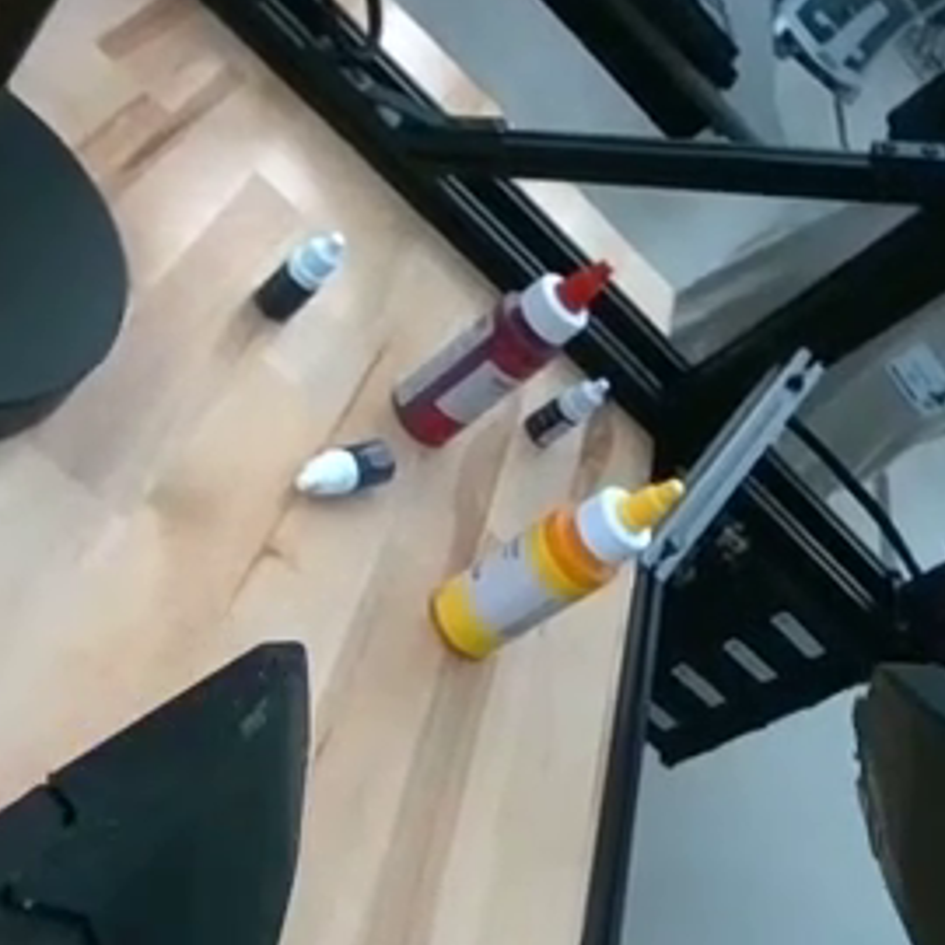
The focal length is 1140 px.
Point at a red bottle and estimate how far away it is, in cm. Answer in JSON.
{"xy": [509, 344], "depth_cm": 48.2}
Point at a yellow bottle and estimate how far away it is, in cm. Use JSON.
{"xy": [565, 558], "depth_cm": 43.1}
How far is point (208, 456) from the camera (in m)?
0.425
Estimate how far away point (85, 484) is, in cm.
37.9
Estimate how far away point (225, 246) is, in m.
0.492
